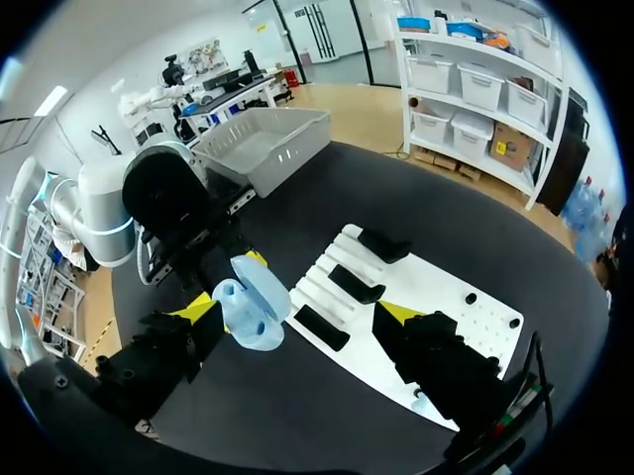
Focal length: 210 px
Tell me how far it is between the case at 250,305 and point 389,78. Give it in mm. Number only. 3690
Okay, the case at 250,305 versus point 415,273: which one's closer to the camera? case at 250,305
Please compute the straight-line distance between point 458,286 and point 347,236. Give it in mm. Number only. 165
